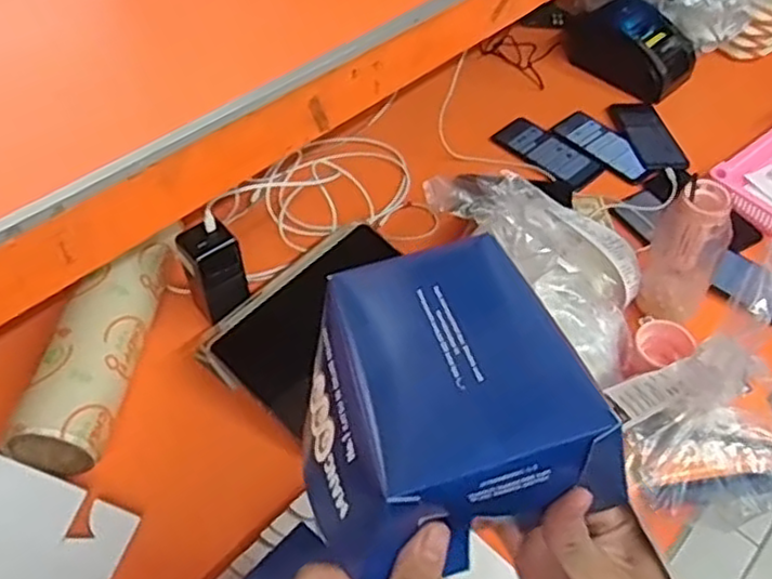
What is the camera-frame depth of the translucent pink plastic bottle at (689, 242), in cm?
84.8
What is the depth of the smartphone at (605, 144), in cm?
112.9
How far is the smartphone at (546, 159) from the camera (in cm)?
112.7
